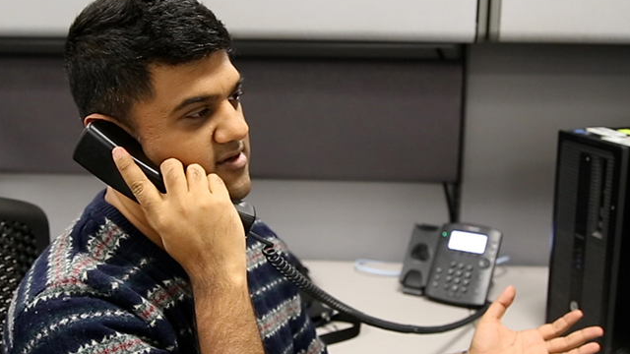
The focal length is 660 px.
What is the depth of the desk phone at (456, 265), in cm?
135.4
